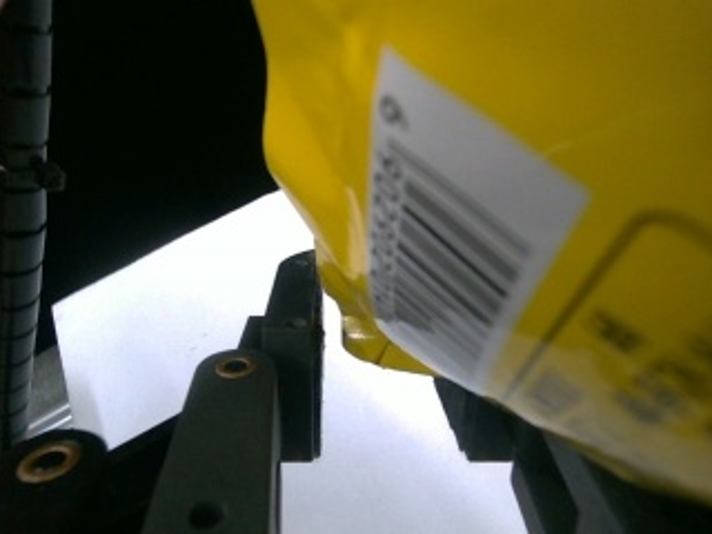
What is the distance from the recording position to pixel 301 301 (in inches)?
3.66

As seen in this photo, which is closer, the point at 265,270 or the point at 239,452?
the point at 239,452

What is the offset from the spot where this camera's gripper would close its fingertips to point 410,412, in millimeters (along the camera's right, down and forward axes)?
(21, 63, 119)

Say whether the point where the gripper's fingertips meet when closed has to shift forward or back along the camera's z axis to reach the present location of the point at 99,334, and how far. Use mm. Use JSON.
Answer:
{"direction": "forward", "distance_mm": 202}

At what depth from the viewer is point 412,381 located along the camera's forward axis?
0.799 feet

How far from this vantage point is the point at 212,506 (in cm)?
5.3

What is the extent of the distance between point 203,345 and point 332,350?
0.266 ft

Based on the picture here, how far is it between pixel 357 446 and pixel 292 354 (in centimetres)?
15.7

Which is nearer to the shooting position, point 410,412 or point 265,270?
point 410,412

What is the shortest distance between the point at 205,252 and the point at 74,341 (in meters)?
0.106

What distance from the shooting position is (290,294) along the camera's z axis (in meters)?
0.095

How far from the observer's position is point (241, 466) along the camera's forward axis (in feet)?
0.188

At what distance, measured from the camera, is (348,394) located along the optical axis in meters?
0.246

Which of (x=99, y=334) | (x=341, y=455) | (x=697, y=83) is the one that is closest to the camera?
(x=697, y=83)

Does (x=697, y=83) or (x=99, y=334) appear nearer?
(x=697, y=83)

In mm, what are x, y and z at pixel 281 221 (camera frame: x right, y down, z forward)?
(-57, -34, 364)

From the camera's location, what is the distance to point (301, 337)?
84 mm

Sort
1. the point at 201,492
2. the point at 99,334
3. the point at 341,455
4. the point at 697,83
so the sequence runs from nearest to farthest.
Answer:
the point at 697,83
the point at 201,492
the point at 341,455
the point at 99,334

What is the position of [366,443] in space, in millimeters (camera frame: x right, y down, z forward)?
(4, 82, 225)

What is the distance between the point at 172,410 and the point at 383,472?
12.1 cm

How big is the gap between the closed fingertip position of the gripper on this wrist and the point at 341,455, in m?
0.137

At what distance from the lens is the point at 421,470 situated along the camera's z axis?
0.692 feet

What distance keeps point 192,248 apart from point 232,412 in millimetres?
317

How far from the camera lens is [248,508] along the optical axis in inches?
2.05

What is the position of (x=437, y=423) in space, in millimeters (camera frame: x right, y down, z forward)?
(37, 72, 225)

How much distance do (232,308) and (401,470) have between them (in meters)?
0.150

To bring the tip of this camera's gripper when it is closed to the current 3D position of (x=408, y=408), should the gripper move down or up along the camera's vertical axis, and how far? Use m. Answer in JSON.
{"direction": "down", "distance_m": 0.062}
